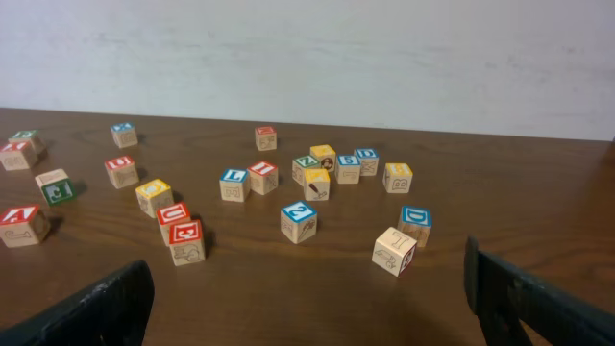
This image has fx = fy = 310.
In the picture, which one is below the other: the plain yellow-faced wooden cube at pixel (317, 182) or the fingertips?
the fingertips
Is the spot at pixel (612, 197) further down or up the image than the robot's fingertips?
up
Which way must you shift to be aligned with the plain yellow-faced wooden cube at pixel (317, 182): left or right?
right
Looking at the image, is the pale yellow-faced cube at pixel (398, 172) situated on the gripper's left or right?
right
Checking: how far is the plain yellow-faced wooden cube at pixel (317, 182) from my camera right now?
394 millimetres
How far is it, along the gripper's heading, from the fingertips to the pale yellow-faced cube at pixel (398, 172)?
308 millimetres
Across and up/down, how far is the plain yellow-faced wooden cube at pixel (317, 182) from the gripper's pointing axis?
right: 14 millimetres, down: 105 millimetres
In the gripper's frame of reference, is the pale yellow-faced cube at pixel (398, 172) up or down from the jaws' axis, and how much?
down: 103 millimetres
